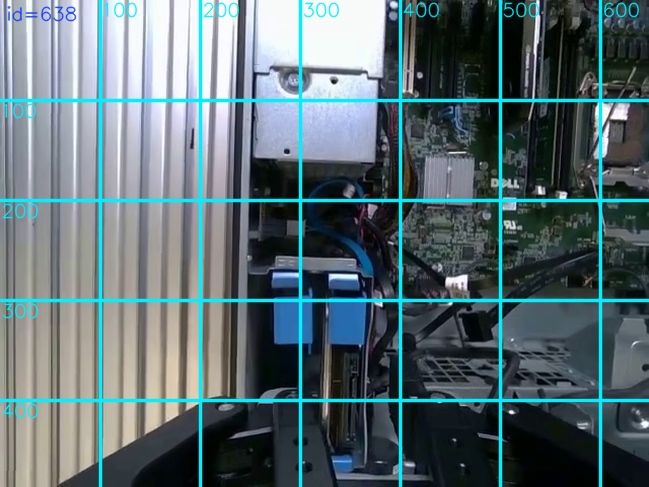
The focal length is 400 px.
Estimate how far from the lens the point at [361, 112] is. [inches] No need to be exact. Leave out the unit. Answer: 8
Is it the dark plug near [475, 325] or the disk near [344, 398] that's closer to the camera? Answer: dark plug
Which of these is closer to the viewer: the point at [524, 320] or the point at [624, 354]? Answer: point at [624, 354]
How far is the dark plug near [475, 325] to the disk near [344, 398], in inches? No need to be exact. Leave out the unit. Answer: 4
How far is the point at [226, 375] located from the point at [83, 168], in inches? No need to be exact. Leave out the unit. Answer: 9
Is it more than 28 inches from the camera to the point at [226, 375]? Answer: Nope
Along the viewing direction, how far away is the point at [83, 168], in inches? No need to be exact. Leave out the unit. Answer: 14
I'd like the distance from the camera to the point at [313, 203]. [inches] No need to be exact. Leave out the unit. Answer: 11
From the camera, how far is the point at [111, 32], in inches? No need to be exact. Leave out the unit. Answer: 14
